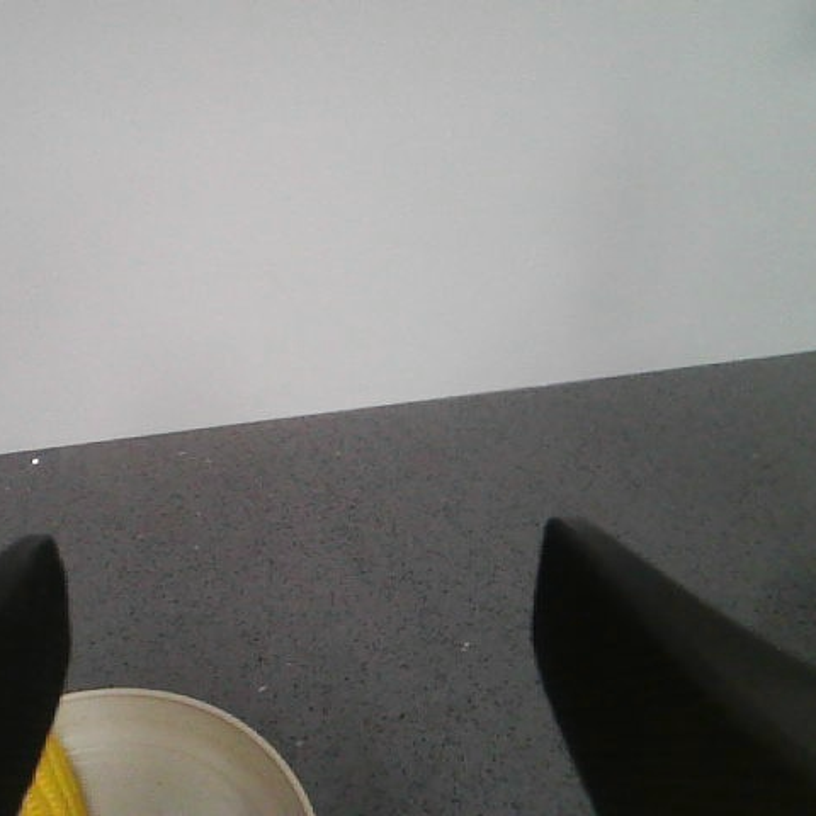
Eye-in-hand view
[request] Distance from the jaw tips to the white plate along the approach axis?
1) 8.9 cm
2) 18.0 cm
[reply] 2
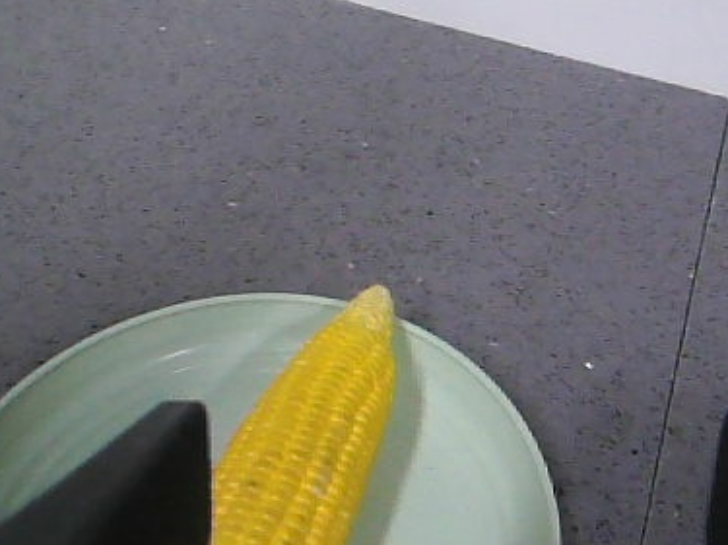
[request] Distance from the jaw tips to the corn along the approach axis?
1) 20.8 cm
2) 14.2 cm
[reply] 2
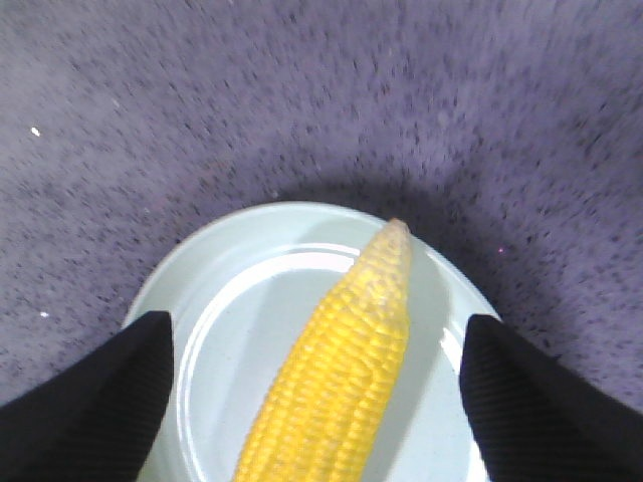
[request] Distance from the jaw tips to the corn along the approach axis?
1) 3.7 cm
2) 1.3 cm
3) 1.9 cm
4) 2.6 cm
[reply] 1
